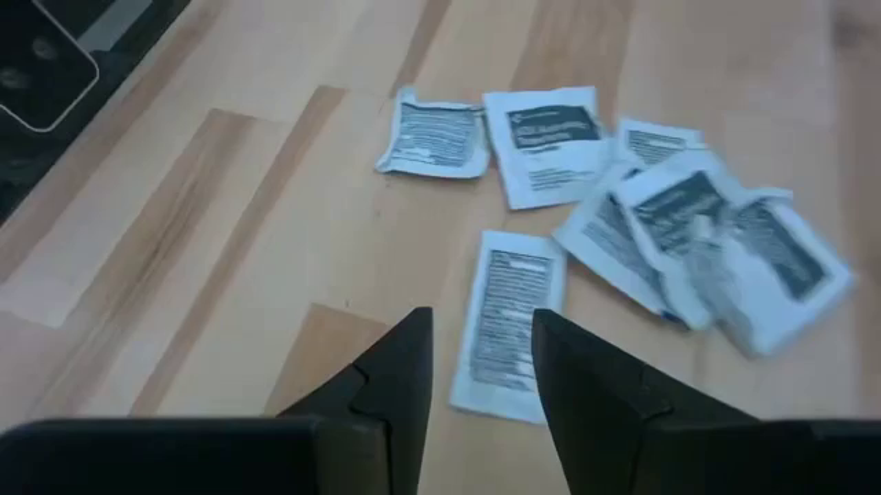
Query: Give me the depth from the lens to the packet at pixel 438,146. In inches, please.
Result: 7.3
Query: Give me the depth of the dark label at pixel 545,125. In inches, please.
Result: 7.3
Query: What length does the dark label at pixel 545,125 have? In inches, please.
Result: 1.3
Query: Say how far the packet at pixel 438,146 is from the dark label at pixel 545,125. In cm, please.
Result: 4.6
